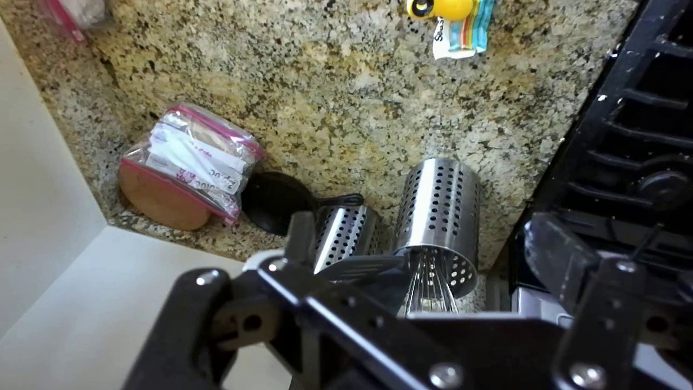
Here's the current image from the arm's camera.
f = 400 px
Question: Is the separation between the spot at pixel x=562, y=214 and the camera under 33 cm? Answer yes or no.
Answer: No.

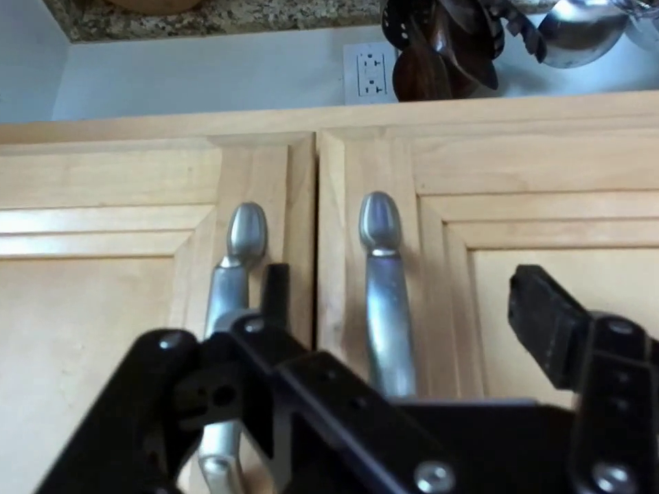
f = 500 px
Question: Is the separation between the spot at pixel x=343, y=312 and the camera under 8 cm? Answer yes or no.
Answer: No.

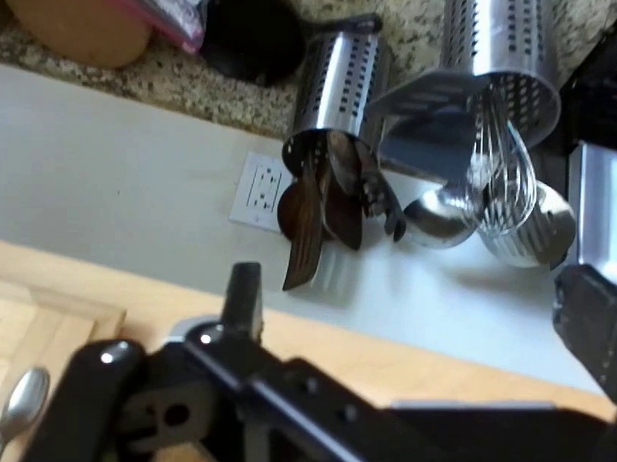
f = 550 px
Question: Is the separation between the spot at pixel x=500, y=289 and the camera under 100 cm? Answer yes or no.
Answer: Yes.

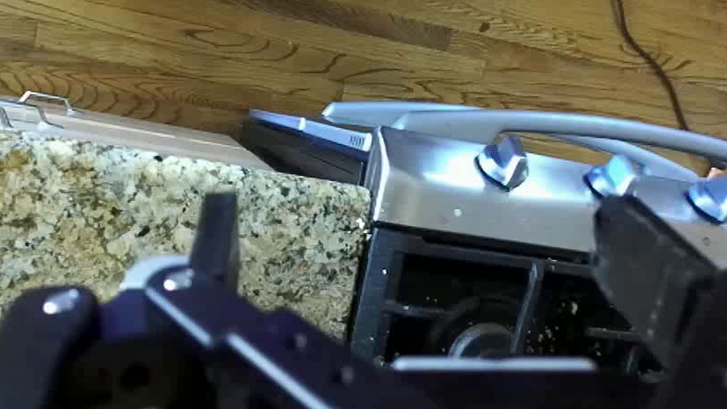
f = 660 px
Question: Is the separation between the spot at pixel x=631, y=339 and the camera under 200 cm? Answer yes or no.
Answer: Yes.

